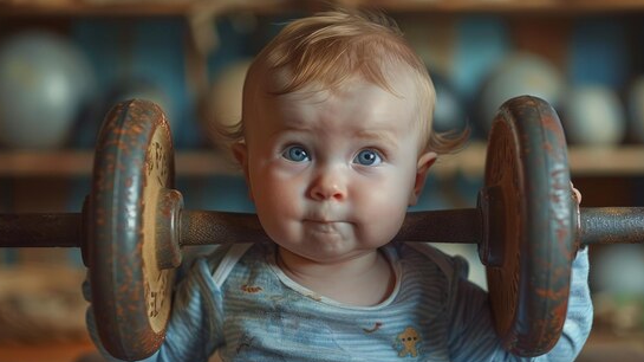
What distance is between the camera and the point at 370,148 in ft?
2.67

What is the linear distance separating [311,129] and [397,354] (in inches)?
9.5

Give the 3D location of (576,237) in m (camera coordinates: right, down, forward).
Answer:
(0.21, 0.05, 0.73)

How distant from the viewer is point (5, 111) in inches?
86.9

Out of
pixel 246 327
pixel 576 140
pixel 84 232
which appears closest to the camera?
pixel 84 232

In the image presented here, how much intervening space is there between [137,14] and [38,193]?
631 millimetres

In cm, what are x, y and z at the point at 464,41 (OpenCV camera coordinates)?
(41, -40, 255)

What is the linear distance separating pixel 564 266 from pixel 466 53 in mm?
1911

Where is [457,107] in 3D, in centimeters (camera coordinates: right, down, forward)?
(34, -19, 223)

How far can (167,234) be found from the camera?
793 mm

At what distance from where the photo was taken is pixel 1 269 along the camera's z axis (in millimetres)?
2478

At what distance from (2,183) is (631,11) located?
186 centimetres

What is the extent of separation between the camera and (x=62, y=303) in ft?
7.54

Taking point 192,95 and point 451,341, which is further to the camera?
point 192,95

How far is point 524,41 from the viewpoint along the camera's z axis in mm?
2545

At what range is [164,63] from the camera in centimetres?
255

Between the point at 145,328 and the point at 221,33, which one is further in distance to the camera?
the point at 221,33

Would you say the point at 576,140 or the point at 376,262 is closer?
the point at 376,262

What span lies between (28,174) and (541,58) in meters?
1.45

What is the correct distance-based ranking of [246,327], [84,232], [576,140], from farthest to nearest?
[576,140]
[246,327]
[84,232]

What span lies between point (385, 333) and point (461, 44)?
1.80 meters

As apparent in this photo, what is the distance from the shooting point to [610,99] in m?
2.24

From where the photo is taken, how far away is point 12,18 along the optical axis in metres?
2.55
